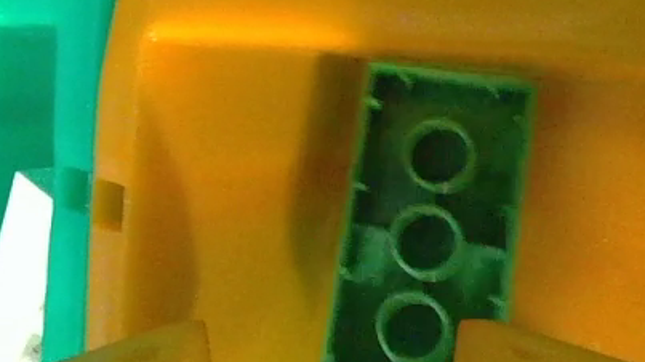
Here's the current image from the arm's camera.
Input: Does a forward translation of 10 millimeters leave the gripper's fingertips short of the point level with the green lego @ 432,242?
Output: Yes
Input: Right or left: which way would the orange bin @ 224,146 need to move to be horizontally centred in the frame?
Output: Right
Input: Which sideways direction is away from the green lego @ 432,242 for the gripper, left or right?
Output: Left
Input: Should the green lego @ 432,242 go down or up in the frame in order to reach the orange bin @ 224,146?
Output: Up
